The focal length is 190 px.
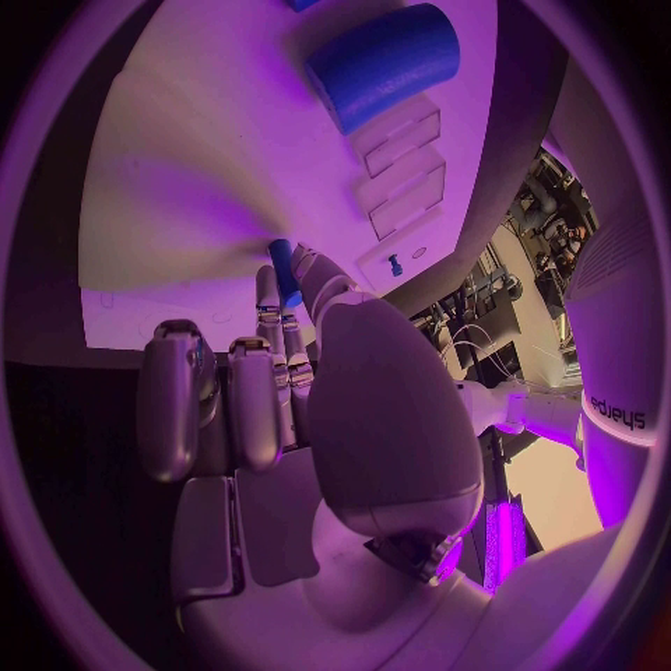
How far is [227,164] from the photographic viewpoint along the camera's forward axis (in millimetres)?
73

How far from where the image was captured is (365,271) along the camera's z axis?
0.736 feet

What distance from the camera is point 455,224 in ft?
0.69

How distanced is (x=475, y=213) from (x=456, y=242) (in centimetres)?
5.9

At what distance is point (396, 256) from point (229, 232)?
0.18 meters

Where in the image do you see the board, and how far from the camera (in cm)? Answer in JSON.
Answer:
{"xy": [182, 210], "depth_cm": 7.8}

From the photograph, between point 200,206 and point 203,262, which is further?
point 203,262

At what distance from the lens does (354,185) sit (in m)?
0.12

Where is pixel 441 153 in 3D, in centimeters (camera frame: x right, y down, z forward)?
(8.8, -11.6, 10.8)

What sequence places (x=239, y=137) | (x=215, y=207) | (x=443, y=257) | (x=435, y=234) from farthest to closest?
1. (x=443, y=257)
2. (x=435, y=234)
3. (x=215, y=207)
4. (x=239, y=137)

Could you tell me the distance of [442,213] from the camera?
6.70 inches

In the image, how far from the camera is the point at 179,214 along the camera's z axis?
7.9cm

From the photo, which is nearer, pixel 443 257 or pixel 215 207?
pixel 215 207

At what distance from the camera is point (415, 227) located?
7.05 inches

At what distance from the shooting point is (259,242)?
12.9cm

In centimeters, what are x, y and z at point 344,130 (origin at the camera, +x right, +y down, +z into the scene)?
(0.6, -6.8, 6.1)

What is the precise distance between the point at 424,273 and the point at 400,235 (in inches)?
7.39

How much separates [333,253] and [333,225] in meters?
0.03
